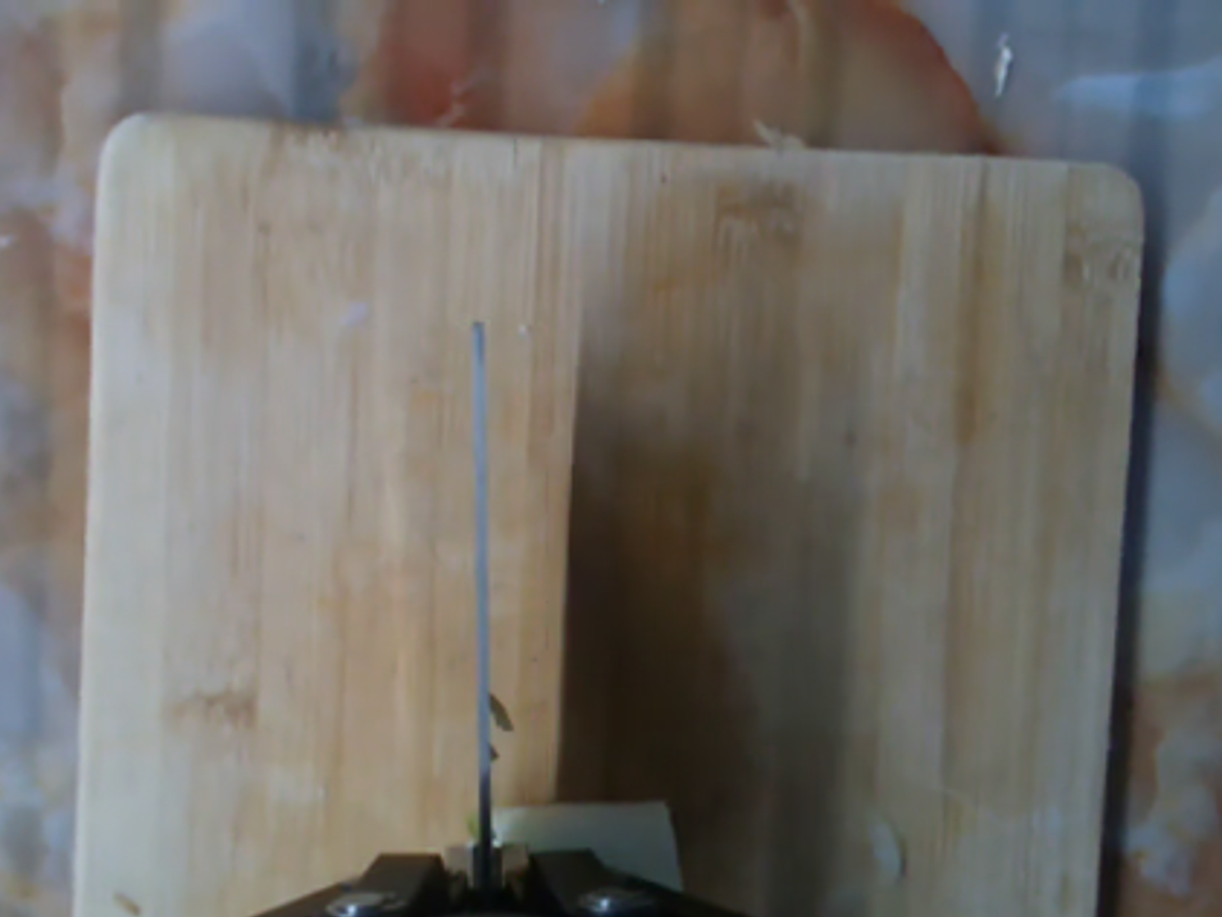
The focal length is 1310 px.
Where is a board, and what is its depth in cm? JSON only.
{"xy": [849, 523], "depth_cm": 30.0}
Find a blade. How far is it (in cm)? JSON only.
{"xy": [483, 581], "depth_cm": 28.4}
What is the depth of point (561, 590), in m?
0.30
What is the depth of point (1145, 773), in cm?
32.5
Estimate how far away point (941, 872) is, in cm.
30.6
